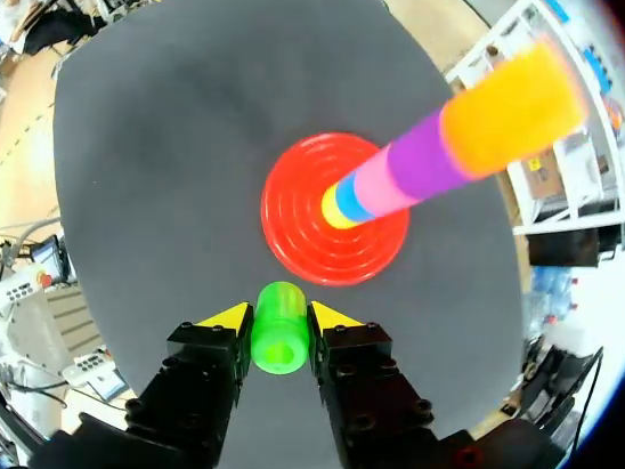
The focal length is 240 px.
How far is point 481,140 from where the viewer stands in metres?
0.063

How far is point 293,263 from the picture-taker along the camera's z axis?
0.797 ft

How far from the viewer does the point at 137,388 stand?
0.225 meters

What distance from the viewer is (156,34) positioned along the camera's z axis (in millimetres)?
238

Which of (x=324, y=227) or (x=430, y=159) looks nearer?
(x=430, y=159)

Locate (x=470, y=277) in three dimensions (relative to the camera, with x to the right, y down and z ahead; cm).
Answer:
(23.8, 6.8, 30.2)

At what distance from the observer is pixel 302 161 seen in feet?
0.812

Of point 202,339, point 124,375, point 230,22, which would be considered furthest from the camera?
point 230,22

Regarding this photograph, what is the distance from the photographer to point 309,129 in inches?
10.73

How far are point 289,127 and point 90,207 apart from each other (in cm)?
29.5

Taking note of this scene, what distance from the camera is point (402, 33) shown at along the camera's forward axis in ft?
0.989

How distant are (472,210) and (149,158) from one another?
455 mm

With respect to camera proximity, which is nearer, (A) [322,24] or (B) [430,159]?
(B) [430,159]

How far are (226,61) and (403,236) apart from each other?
33.0 centimetres

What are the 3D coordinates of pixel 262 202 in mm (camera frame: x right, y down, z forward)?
(-51, -33, 246)

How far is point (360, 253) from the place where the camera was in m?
0.254

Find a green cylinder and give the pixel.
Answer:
(281,336)

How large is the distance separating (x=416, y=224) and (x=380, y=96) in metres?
0.182
